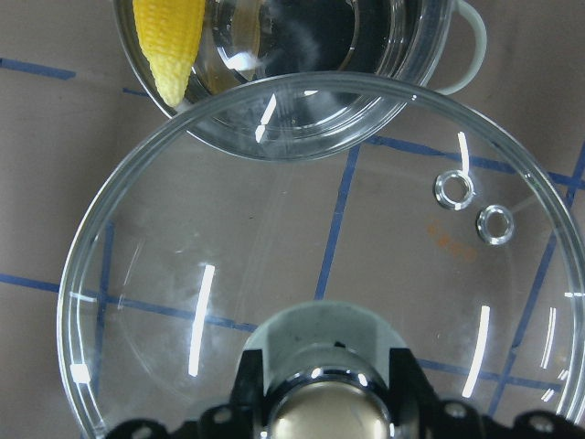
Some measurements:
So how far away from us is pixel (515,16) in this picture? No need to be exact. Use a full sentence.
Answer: Along the camera's viewing axis, pixel (515,16) is 42 cm out.
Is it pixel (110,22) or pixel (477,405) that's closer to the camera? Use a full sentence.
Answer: Comparing how far pixel (110,22) and pixel (477,405) are from the camera, the nearer is pixel (110,22).
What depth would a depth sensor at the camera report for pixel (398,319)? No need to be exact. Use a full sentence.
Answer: In this image, the depth of pixel (398,319) is roughly 48 cm.
